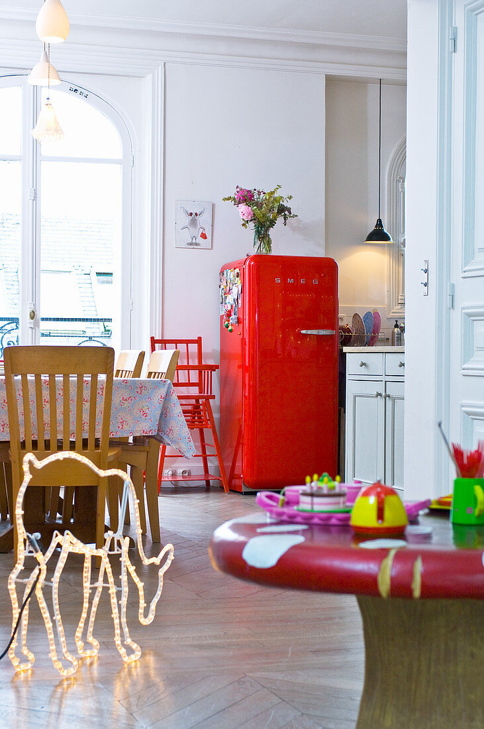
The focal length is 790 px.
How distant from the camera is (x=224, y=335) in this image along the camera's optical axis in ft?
18.4

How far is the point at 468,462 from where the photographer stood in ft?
4.61

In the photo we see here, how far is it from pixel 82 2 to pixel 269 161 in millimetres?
1651

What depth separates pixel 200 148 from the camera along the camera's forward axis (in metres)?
5.74

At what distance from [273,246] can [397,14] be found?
1788mm

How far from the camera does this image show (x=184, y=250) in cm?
570

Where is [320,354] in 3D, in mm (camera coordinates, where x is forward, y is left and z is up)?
(5156, -513, 62)

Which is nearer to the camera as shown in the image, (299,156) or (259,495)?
(259,495)

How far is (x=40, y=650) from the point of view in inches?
88.0

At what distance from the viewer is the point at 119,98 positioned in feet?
18.8

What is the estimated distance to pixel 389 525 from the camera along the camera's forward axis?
118 centimetres

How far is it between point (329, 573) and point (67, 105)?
209 inches

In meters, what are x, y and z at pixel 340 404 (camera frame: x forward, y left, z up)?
(5.60, -0.70, -0.28)

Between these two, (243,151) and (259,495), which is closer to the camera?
(259,495)

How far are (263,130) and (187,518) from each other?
2.99 metres

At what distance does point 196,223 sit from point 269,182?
2.06ft

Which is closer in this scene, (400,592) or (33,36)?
(400,592)

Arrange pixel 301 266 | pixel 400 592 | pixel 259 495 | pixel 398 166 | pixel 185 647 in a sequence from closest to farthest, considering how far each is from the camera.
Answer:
pixel 400 592 < pixel 259 495 < pixel 185 647 < pixel 301 266 < pixel 398 166

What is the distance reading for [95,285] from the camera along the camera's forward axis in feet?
18.9

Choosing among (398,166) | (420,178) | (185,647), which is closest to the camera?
(185,647)

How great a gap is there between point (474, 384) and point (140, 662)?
5.03 ft

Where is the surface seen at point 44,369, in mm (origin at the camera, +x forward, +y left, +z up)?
(2918, 729, -18)

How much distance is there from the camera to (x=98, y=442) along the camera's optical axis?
11.6 feet
